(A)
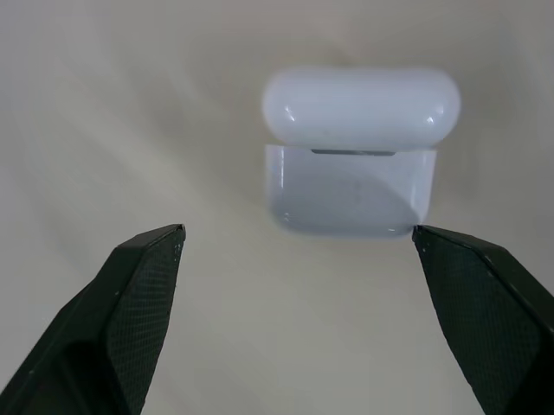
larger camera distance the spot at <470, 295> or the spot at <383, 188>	the spot at <383, 188>
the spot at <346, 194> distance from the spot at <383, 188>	10 mm
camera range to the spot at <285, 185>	102 mm
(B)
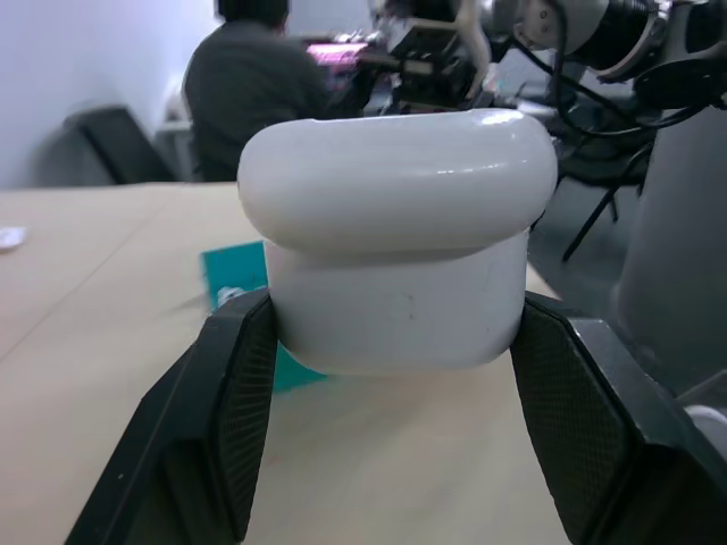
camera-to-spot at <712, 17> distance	295 mm
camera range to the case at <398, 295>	83 mm
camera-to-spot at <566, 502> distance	70 mm
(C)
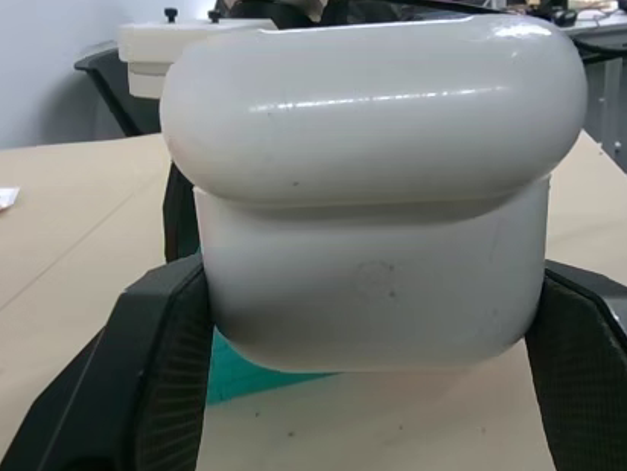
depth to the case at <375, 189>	76 mm
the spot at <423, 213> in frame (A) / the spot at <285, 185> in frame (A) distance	42 mm
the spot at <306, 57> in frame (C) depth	77 mm
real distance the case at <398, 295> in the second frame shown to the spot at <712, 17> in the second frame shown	359 mm
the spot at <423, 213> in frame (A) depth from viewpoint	100 mm
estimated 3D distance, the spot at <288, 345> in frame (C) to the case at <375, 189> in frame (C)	28 mm
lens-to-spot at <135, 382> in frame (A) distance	66 mm
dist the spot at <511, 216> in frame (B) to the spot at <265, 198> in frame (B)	42 mm
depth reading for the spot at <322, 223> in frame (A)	101 mm
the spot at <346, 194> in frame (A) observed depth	95 mm
